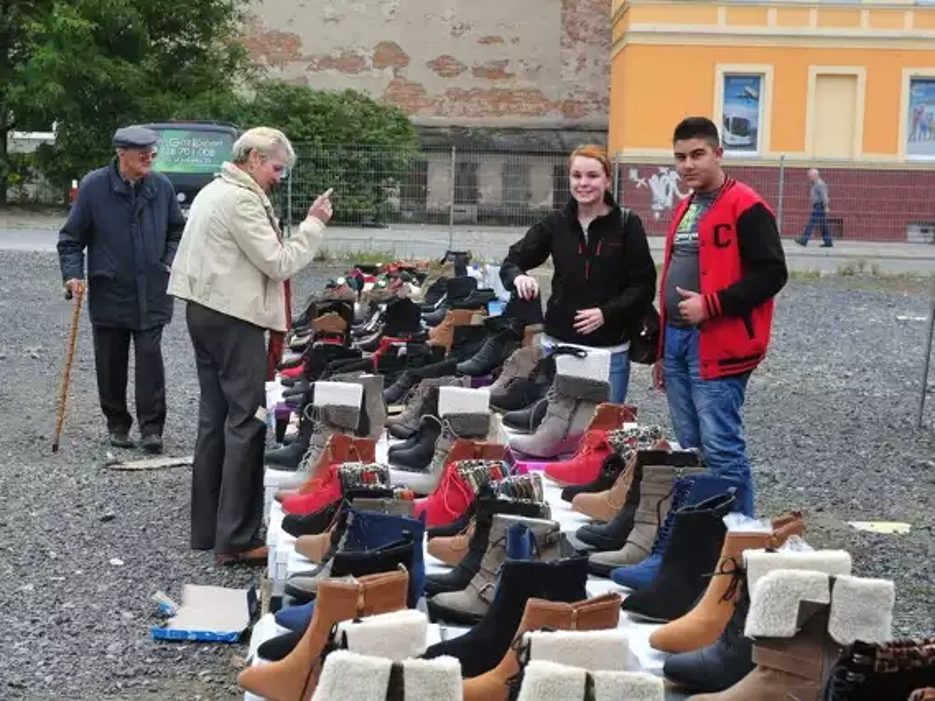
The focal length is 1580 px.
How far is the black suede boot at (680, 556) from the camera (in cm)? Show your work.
Opposite edges: (729, 491), (651, 621)
Physical span ≈ 38.4 cm
Span in pixels = sqrt((729 - 651)^2 + (621 - 491)^2) = 152 px
Depth = focal length * physical span / span in pixels = 1580 * 38.4 / 152 = 399.2 cm
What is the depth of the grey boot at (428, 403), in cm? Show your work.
Opposite edges: (393, 435), (464, 376)
Physical span ≈ 36.0 cm
Span in pixels = sqrt((464 - 393)^2 + (435 - 376)^2) = 92 px
Depth = focal length * physical span / span in pixels = 1580 * 36.0 / 92 = 618.3 cm
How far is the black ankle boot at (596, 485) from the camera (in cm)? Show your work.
Opposite edges: (564, 500), (623, 458)
Physical span ≈ 23.2 cm
Span in pixels = sqrt((623 - 564)^2 + (500 - 458)^2) = 72 px
Depth = focal length * physical span / span in pixels = 1580 * 23.2 / 72 = 509.1 cm
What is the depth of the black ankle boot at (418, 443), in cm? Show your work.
Opposite edges: (391, 465), (439, 419)
Physical span ≈ 23.8 cm
Span in pixels = sqrt((439 - 391)^2 + (465 - 419)^2) = 66 px
Depth = focal length * physical span / span in pixels = 1580 * 23.8 / 66 = 569.8 cm
